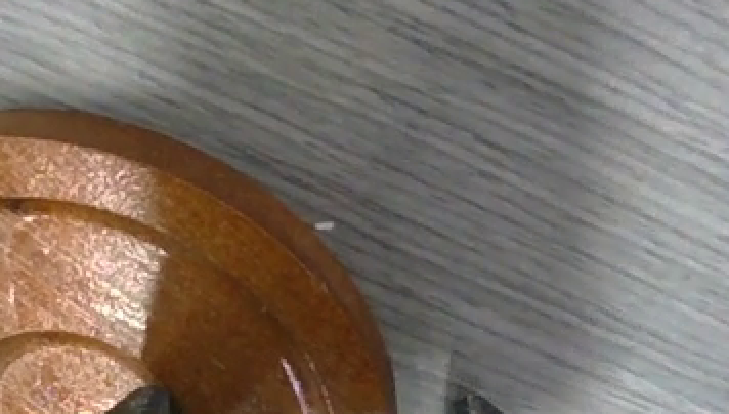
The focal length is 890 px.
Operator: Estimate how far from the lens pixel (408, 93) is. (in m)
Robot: 0.126 meters
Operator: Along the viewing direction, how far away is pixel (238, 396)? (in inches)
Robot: 5.5 inches
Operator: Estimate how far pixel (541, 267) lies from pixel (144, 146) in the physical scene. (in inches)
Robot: 2.4 inches
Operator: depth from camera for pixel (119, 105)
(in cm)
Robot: 12.9 centimeters
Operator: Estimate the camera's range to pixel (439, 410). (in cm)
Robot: 14.9 centimeters
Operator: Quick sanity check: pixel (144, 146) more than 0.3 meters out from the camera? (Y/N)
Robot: N
